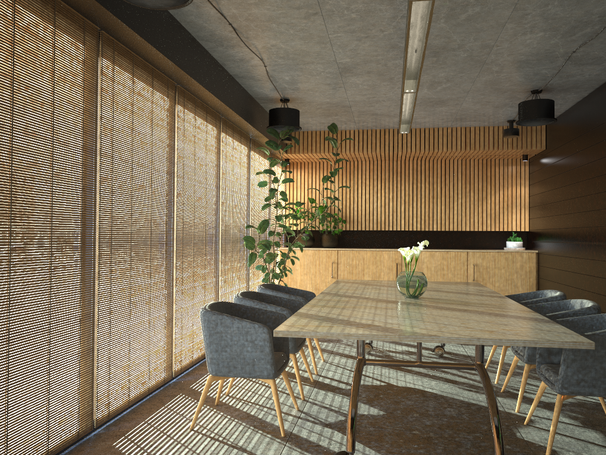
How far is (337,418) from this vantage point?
4335 mm

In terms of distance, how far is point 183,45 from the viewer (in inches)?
197

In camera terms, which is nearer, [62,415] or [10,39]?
[10,39]

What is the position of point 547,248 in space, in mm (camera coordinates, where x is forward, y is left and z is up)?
(9125, -4244, -365)

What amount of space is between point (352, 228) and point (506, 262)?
304 centimetres

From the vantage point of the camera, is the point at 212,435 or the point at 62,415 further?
the point at 212,435

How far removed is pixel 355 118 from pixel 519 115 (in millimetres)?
2731

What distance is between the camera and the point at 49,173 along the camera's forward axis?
135 inches

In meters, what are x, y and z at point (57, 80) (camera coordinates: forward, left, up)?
(3.50, 1.64, 0.98)

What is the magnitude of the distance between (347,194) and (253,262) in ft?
11.9

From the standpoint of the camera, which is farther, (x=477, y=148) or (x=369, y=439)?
(x=477, y=148)

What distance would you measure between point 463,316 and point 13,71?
3.36m

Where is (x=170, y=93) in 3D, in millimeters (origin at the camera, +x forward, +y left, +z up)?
(5303, 1337, 1349)

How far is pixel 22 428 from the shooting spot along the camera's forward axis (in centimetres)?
319

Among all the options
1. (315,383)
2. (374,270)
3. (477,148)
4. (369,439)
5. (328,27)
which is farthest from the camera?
(374,270)

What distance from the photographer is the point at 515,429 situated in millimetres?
4110

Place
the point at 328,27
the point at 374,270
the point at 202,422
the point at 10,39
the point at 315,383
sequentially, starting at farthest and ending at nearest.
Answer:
the point at 374,270 → the point at 315,383 → the point at 328,27 → the point at 202,422 → the point at 10,39

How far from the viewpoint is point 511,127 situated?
8.90 meters

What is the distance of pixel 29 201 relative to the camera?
3233 millimetres

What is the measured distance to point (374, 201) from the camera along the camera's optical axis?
35.5ft

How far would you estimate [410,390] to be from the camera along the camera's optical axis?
5140 mm

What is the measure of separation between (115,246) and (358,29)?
9.91 feet

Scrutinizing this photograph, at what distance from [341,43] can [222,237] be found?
2944 mm
